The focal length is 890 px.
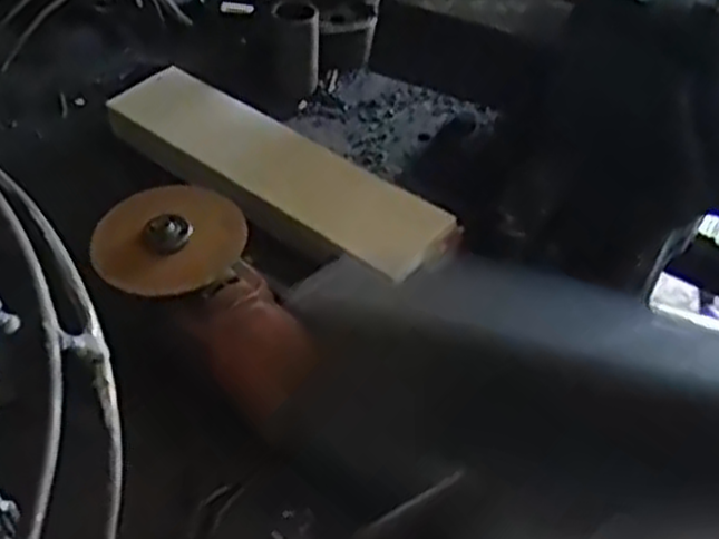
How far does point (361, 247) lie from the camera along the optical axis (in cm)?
62.3

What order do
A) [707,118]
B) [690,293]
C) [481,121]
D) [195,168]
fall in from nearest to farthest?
[707,118] < [195,168] < [481,121] < [690,293]

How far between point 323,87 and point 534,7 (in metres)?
0.23

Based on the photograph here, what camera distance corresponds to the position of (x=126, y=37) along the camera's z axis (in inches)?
34.52

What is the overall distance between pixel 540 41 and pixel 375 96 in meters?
0.22

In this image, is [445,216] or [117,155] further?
[117,155]

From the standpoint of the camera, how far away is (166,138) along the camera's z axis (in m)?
0.69

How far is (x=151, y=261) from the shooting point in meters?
0.53

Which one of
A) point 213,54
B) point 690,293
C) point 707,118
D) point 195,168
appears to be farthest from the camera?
point 690,293

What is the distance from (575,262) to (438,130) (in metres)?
0.20

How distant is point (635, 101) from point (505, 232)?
0.12 m

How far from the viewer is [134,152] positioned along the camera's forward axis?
2.431 ft

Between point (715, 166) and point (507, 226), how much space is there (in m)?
0.15

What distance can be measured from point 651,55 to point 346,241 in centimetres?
23.5

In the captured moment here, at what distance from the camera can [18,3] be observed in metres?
0.73

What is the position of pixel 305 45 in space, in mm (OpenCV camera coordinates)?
(-47, -197, 783)

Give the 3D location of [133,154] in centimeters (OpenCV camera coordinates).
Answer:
(-19.0, -9.7, 74.1)

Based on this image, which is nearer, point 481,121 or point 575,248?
point 575,248

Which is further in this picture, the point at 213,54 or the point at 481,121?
the point at 213,54

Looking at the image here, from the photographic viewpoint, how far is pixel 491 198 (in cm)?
64.1

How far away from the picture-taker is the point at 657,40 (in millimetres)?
585

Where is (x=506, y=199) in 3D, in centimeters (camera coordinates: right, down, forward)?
(10.4, -4.9, 63.7)

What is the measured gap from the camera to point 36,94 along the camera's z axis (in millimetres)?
782
